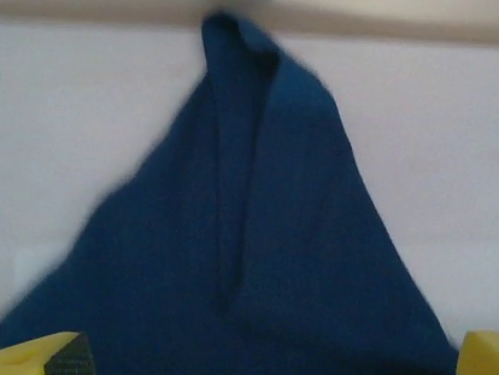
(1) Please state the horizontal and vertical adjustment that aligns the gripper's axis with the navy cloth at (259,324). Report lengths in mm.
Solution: left by 5 mm and down by 74 mm
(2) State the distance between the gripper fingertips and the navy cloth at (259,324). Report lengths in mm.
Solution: 115 mm
